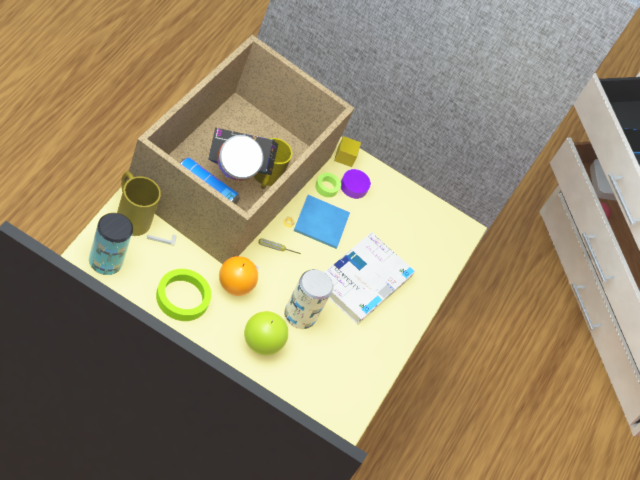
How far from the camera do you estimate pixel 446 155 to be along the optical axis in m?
3.114

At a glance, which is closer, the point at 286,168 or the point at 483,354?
the point at 286,168

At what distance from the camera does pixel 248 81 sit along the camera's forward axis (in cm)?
289.5

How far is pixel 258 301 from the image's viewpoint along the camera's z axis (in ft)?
8.768

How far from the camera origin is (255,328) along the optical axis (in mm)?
2557

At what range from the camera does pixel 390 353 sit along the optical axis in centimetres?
269.1

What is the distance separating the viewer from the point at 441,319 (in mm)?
3582

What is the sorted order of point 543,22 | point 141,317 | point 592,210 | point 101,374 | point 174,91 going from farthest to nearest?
point 174,91, point 592,210, point 543,22, point 101,374, point 141,317

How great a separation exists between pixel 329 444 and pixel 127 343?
1.209 ft

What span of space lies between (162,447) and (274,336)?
30.1 centimetres

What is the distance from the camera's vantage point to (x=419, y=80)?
2.999m

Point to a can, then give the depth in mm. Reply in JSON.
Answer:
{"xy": [110, 243], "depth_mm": 2517}

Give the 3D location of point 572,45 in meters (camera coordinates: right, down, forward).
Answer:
(0.500, -0.385, 2.737)

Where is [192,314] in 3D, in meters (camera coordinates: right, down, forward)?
(-0.238, 0.139, 2.587)

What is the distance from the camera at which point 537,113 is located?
9.516 ft

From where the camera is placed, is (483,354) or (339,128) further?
(483,354)

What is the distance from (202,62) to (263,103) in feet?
3.178

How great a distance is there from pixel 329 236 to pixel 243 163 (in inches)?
10.43
